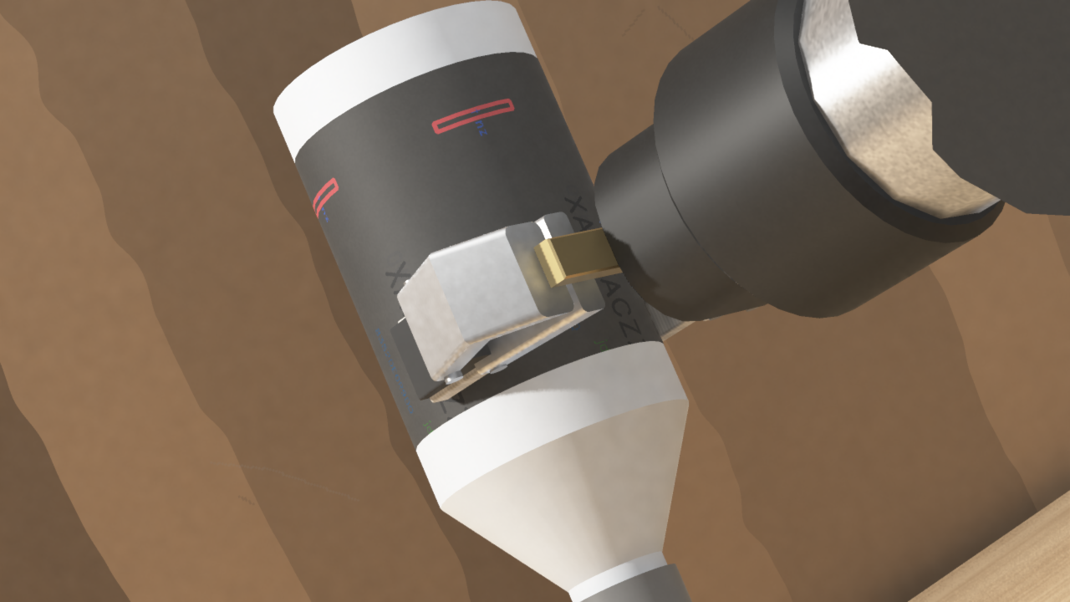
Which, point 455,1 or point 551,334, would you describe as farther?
point 455,1

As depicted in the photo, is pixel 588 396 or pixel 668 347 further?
pixel 668 347

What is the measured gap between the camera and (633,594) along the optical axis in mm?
764

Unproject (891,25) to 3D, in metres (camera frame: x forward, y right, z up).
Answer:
(0.648, 0.076, 0.058)

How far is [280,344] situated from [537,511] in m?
0.17

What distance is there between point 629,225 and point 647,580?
0.330 feet

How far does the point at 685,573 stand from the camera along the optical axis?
0.98 meters

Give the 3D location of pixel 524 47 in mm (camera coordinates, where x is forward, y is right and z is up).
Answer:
(793, -3, 66)

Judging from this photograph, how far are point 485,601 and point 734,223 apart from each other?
28.5 cm

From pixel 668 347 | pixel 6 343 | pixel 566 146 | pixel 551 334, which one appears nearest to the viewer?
pixel 551 334

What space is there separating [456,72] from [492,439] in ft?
0.31

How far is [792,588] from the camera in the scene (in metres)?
0.99

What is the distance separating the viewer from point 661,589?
2.514 ft

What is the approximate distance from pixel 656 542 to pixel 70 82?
0.23m

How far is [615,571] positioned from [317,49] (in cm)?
21.2

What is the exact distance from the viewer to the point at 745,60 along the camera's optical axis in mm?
682

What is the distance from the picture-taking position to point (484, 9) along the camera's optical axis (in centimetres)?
78.5

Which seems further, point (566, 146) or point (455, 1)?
point (455, 1)

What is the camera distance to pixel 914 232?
67.7 cm

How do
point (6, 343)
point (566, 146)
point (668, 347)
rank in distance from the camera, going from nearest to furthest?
point (566, 146), point (6, 343), point (668, 347)

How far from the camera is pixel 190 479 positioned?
2.943ft

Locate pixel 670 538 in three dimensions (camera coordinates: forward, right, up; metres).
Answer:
(0.972, 0.043, -0.076)

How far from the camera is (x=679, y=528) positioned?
97.3cm
